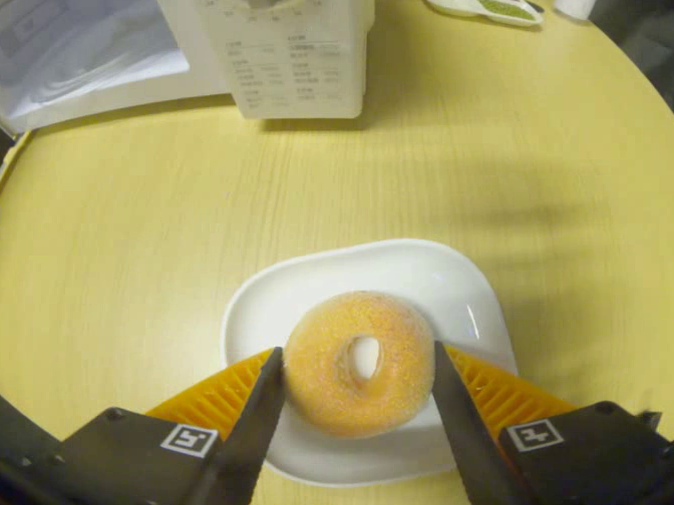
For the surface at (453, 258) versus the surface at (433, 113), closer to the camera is the surface at (453, 258).
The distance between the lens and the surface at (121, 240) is 21 cm.
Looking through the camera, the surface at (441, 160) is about 21 cm away.
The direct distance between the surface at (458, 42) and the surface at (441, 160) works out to 20 cm.
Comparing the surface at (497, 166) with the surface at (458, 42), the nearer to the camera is the surface at (497, 166).
